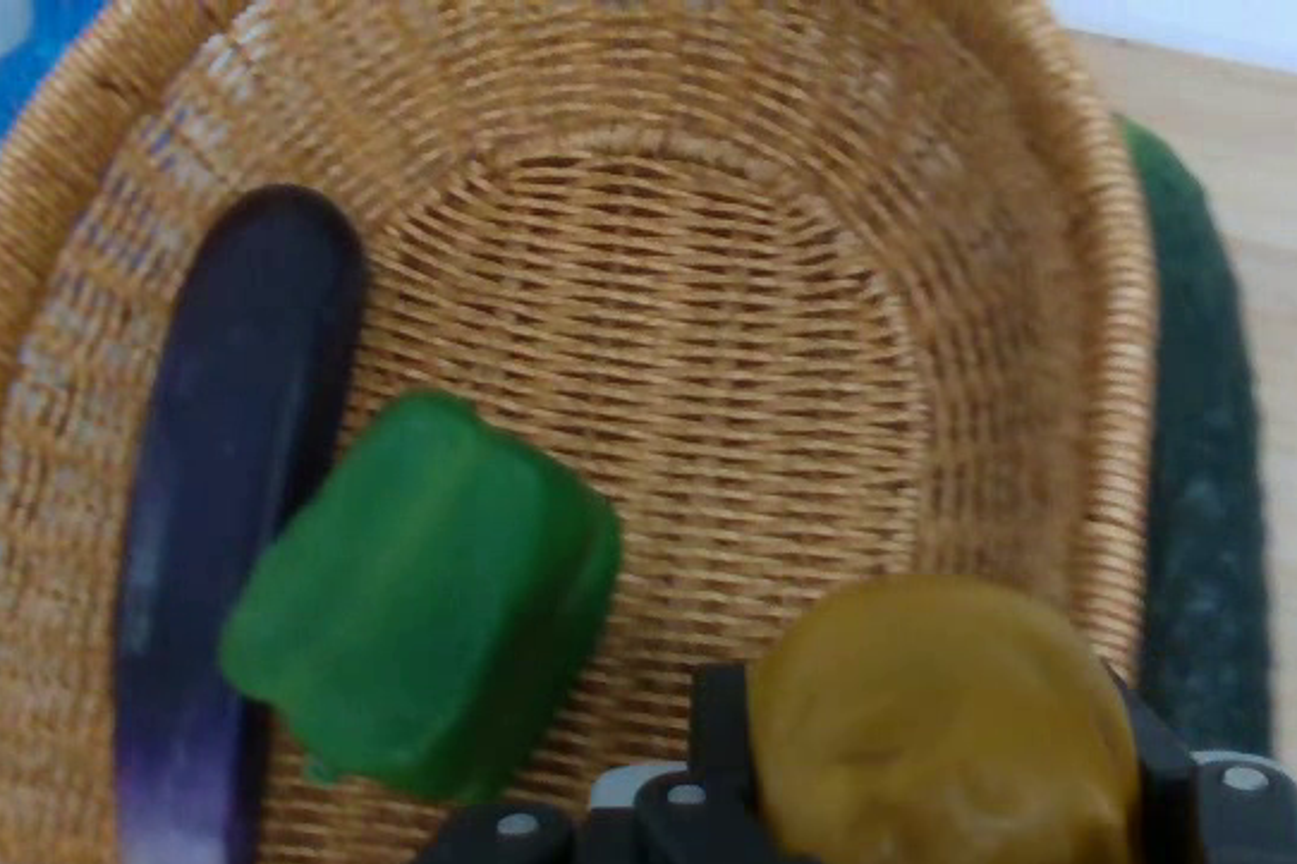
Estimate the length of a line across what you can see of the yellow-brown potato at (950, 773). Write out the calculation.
Real size ≈ 4.0 cm
Opposite edges: (762, 797), (1133, 750)
Size in pixels = √((1133 - 762)² + (797 - 750)²) = 374 px
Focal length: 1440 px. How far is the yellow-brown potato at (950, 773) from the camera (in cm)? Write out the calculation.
Distance = focal length × real size / size in pixels = 1440 × 4.0 / 374 = 15.4 cm
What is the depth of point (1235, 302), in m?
0.32
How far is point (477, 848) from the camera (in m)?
0.14
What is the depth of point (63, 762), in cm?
32.1
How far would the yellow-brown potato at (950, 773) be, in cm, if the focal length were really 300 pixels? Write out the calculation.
Distance = focal length × real size / size in pixels = 300 × 4.0 / 374 = 3.2 cm
